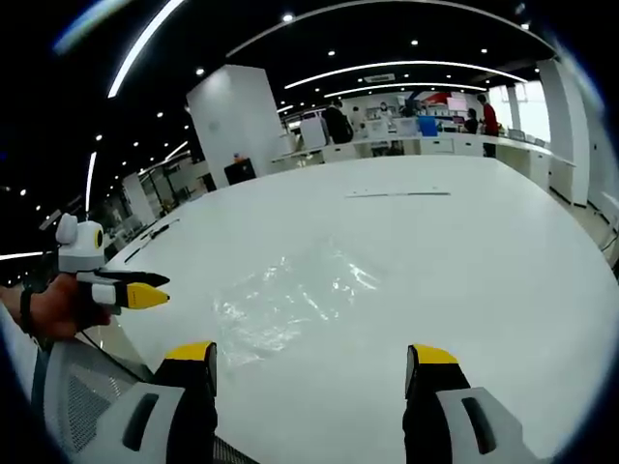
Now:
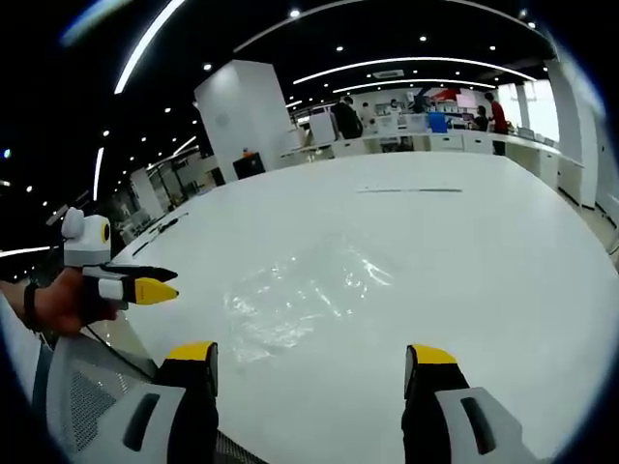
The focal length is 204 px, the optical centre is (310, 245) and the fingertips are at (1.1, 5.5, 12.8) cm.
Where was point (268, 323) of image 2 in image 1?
[257, 327]
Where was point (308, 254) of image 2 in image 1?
[297, 259]
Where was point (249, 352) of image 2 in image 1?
[239, 356]
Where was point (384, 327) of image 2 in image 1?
[372, 329]
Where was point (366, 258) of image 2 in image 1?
[352, 263]
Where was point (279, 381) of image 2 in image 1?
[268, 383]
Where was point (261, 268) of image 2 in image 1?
[251, 273]
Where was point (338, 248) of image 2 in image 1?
[325, 253]
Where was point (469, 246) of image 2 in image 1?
[458, 249]
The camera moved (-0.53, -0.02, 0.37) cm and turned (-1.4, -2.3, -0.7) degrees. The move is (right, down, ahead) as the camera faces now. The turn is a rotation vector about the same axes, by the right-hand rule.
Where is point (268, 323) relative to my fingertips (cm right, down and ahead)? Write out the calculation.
In image 1: (257, 327)
Lens distortion: small
With the camera's turn undone = (257, 327) rotated by (1.4, 2.3, 0.7) degrees = (265, 320)
Disparity in x = 265 - 268 = -3 px, too small to triangulate
Depth ≈ 23.7 cm
Right of the camera ≈ -5.3 cm
Down from the camera ≈ 9.7 cm
Offset = (right, down, depth) - fingertips = (-5.3, 9.7, 23.7) - (1.1, 5.5, 12.8) = (-6.4, 4.2, 10.9) cm
Between the fingers? no
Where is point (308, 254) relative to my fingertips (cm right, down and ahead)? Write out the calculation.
In image 1: (297, 259)
Lens distortion: small
With the camera's turn undone = (297, 259) rotated by (1.4, 2.3, 0.7) degrees = (305, 254)
Disparity in x = 305 - 308 = -3 px, too small to triangulate
Depth ≈ 34.5 cm
Right of the camera ≈ -0.5 cm
Down from the camera ≈ 1.5 cm
Offset = (right, down, depth) - fingertips = (-0.5, 1.5, 34.5) - (1.1, 5.5, 12.8) = (-1.6, -4.0, 21.7) cm
Between the fingers? no
